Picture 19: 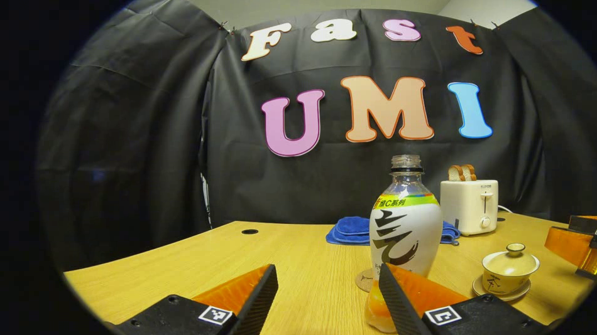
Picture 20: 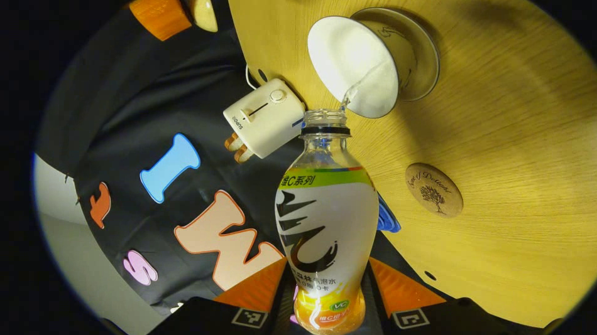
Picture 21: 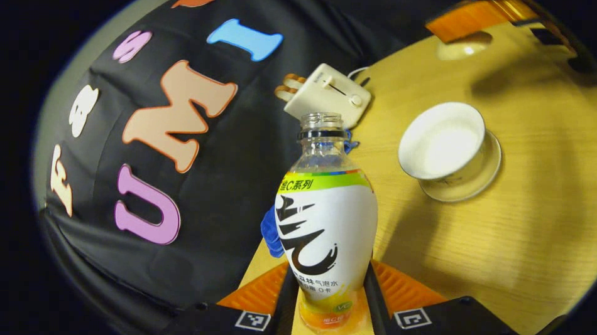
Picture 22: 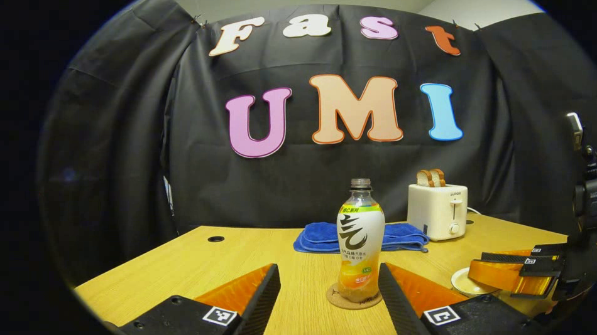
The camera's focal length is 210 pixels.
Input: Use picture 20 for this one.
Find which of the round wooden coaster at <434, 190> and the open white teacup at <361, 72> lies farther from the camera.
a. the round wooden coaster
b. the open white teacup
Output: a
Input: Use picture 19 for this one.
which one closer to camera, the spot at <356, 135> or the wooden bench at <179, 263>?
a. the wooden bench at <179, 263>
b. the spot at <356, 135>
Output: a
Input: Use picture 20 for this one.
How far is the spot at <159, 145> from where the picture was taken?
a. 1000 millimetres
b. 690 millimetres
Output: b
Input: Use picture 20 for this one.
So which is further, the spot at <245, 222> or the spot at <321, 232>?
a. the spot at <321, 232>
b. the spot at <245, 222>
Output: b
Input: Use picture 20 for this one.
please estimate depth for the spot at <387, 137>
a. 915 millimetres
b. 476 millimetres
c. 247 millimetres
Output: c
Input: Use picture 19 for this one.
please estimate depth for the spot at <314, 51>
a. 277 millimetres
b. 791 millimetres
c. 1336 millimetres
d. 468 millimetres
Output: b
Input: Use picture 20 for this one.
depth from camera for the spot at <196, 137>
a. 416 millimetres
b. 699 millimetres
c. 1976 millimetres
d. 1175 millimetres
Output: b
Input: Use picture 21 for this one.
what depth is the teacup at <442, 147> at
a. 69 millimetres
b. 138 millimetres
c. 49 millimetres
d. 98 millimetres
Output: b
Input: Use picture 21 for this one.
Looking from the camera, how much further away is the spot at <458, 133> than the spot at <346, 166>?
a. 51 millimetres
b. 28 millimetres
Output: b
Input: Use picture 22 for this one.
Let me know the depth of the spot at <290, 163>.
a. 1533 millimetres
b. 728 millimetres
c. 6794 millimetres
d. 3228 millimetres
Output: b
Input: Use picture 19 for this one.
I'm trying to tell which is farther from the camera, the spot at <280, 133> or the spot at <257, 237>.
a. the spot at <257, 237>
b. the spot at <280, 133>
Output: b
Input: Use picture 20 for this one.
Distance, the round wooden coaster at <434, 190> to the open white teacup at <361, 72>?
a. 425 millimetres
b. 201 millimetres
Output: b
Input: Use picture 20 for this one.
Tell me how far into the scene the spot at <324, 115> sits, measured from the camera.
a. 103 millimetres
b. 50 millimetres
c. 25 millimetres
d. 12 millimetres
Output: a
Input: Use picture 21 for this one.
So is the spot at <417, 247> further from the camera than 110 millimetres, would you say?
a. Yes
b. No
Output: a
